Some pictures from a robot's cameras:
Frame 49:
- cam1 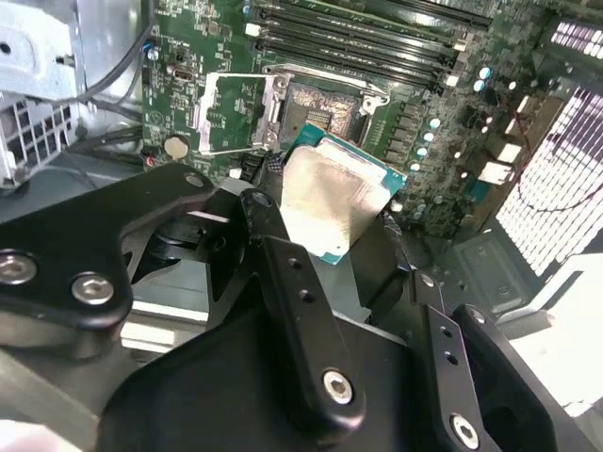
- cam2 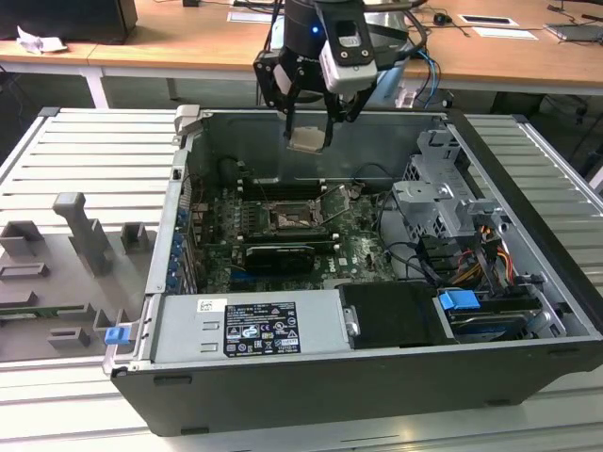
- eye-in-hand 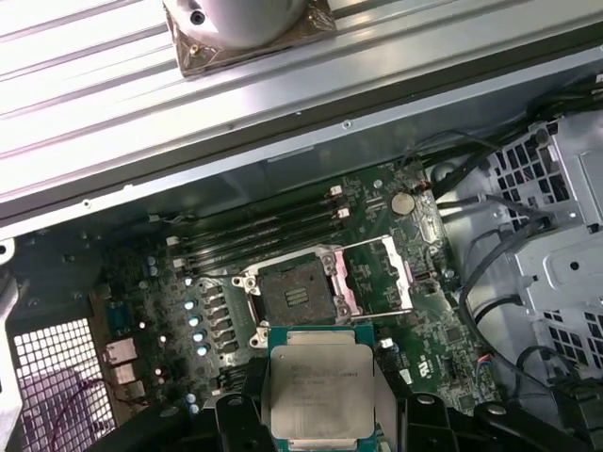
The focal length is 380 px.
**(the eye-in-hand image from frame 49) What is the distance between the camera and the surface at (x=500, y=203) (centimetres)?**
~33.6 centimetres

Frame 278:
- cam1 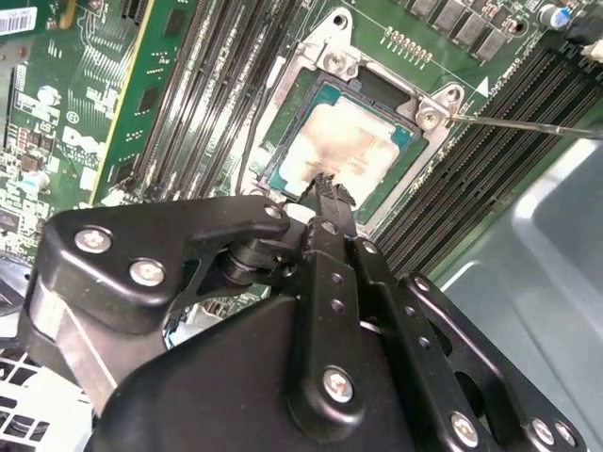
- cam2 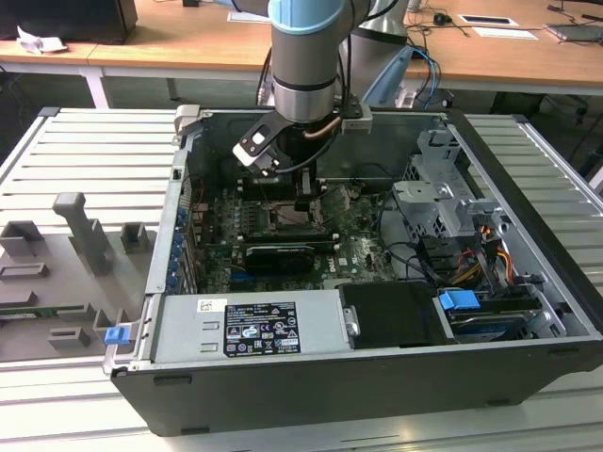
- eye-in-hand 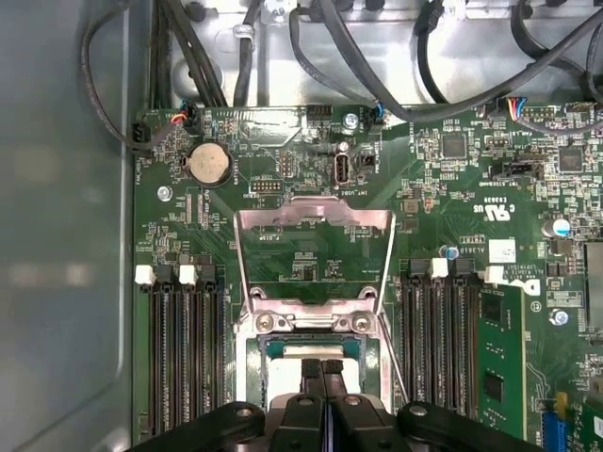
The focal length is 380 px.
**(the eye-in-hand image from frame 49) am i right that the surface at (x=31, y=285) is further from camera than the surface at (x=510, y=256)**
no

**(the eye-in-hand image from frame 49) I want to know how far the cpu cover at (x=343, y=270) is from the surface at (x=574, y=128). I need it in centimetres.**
~19.6 centimetres

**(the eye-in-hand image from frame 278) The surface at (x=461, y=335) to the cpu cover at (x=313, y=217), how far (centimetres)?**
~9.2 centimetres

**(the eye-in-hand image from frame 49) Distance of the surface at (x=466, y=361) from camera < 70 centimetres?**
yes

